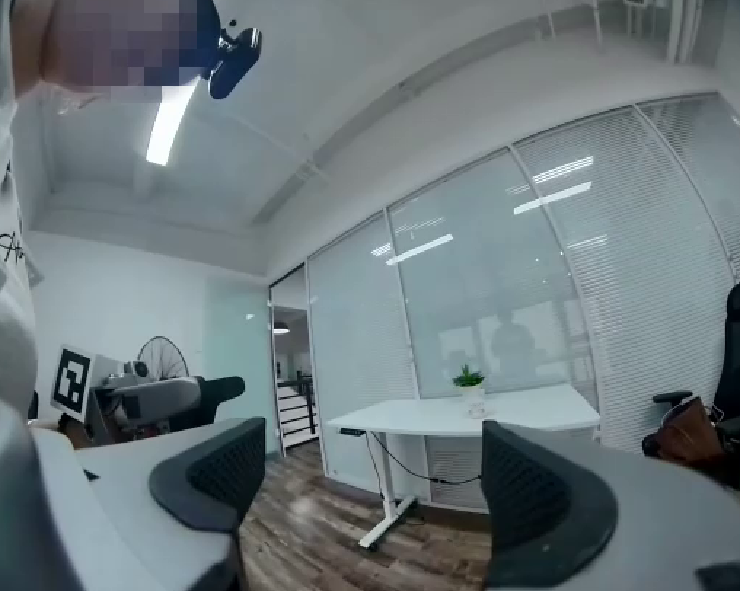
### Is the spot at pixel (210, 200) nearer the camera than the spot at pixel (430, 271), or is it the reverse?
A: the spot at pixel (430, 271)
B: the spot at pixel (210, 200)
A

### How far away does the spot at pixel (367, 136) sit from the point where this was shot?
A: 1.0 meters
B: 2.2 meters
B

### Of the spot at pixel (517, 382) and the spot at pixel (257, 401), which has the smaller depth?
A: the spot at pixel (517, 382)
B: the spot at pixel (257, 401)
A

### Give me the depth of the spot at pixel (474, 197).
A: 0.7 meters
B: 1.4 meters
B

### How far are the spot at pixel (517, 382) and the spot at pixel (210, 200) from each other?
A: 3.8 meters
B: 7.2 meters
A

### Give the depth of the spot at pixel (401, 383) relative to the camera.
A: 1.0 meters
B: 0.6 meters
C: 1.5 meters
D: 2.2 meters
C

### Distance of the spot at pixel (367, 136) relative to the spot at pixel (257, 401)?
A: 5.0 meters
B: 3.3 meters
B

